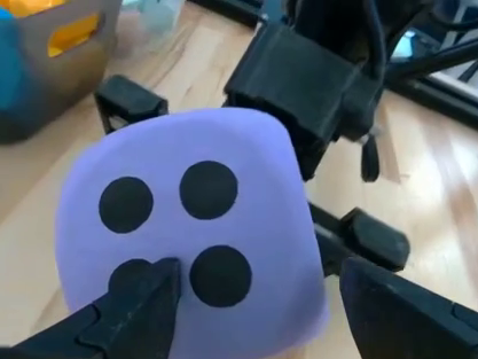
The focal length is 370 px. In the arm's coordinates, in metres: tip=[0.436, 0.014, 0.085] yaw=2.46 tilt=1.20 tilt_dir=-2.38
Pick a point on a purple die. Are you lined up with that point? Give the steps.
Purple die: at (185, 187)
Where the gripper would land, going straight down: (266, 274)
Error right in the picture ≈ -0.028 m
Error up in the picture ≈ 0.021 m
Picture right, in the arm's axes = (cos(yaw), sin(yaw)) = (cos(2.46), sin(2.46)) = (-0.777, 0.630)
Picture up, in the arm's axes = (-sin(yaw), cos(yaw)) = (-0.630, -0.777)
Move = error right × picture right + error up × picture up = -0.028 × (-0.777, 0.630) + 0.021 × (-0.630, -0.777) = (0.009, -0.034) m
Target = tip + move = (0.436, 0.014) + (0.009, -0.034) = (0.445, -0.020) m
Length of the move = √(0.009² + (-0.034)²) = 0.035 m
Lined up (within 0.02 m)? 0.035 ≥ 0.02, so no
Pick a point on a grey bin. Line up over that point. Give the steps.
Grey bin: at (8, 87)
Where the gripper would land, going straight down: (266, 274)
Error right in the picture ≈ -0.125 m
Error up in the picture ≈ 0.123 m
Picture right, in the arm's axes = (cos(yaw), sin(yaw)) = (cos(2.46), sin(2.46)) = (-0.777, 0.630)
Picture up, in the arm's axes = (-sin(yaw), cos(yaw)) = (-0.630, -0.777)
Move = error right × picture right + error up × picture up = -0.125 × (-0.777, 0.630) + 0.123 × (-0.630, -0.777) = (0.020, -0.174) m
Target = tip + move = (0.436, 0.014) + (0.020, -0.174) = (0.456, -0.160) m
Length of the move = √(0.020² + (-0.174)²) = 0.175 m
Lined up before the move (within 0.02 m)? 0.175 ≥ 0.02, so no
